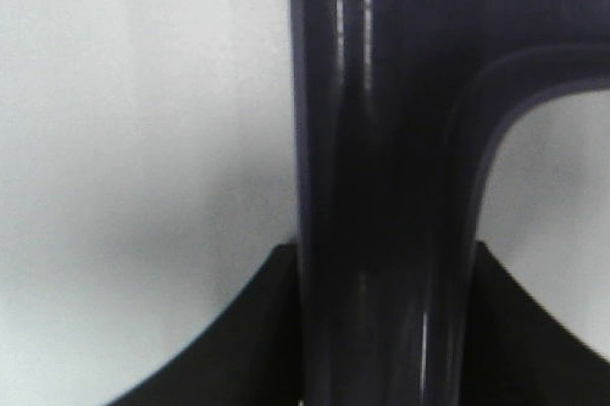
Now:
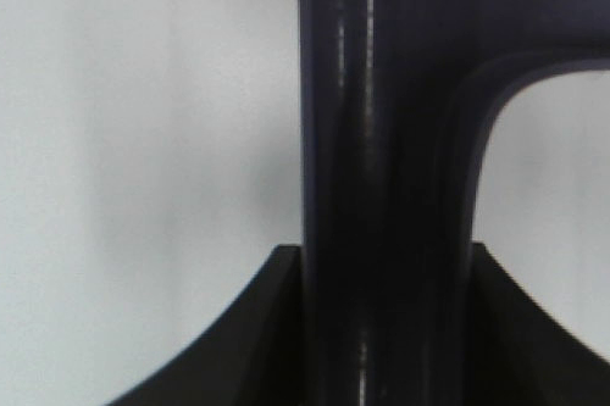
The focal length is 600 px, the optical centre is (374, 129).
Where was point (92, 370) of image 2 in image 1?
[28, 387]
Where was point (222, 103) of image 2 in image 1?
[195, 39]
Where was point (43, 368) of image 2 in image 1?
out of view
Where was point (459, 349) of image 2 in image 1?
on the gripper
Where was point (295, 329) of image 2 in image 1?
on the gripper
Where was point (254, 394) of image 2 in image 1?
on the gripper
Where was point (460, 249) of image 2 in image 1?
on the gripper
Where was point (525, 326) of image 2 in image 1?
on the gripper
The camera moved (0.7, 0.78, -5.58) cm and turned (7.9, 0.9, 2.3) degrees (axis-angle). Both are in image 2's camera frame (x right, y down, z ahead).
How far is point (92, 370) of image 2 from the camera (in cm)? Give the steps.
Match in image 1: (28, 387)
Lens distortion: small
With the camera's turn undone = (28, 387) rotated by (-7.9, -0.9, -2.3) degrees = (2, 511)
Disparity in y = 511 - 370 = 141 px
Pixels from centre = 511 - 129 = 382 px
Depth = (focal length * move down - pixels from centre * move ahead) / disparity = (600 * 0.78 - 382 * (-5.58)) / 141 = (468 - (-2131.56)) / 141 = 2599.56 / 141 = 18.4 cm
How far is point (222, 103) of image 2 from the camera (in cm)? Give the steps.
Match in image 1: (195, 39)
Lens distortion: small
With the camera's turn undone = (195, 39) rotated by (-7.9, -0.9, -2.3) degrees = (185, 130)
Disparity in x = 185 - 222 = -37 px
Pixels from centre = 185 - 374 = -189 px
Depth = (focal length * move right - pixels from centre * move ahead) / disparity = (600 * 0.7 - (-189) * (-5.58)) / (-37) = (420 - 1054.62) / (-37) = -634.62 / (-37) = 17.2 cm
